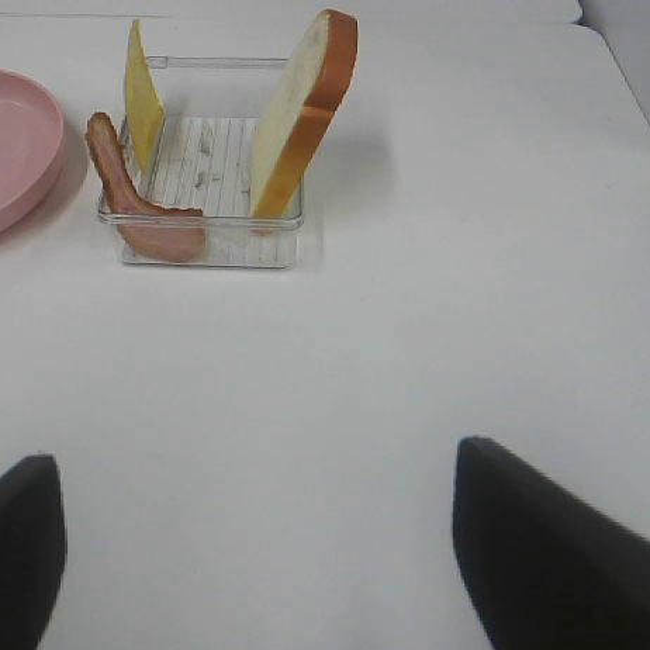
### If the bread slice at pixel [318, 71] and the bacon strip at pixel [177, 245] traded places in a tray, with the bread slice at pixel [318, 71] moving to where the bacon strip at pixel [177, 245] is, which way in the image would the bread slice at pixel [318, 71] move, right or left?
left

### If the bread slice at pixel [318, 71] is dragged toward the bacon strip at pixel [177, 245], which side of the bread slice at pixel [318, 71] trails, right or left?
right

